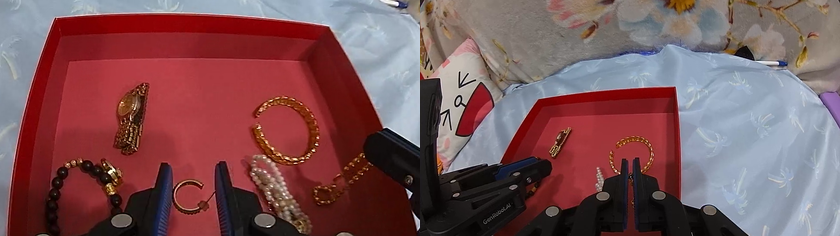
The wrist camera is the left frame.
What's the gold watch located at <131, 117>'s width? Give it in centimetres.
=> 2.1 cm
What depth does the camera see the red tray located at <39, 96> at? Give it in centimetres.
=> 15.4 cm
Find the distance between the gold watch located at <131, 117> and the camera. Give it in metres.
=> 0.184 m
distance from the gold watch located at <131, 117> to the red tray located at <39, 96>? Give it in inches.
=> 2.6 in
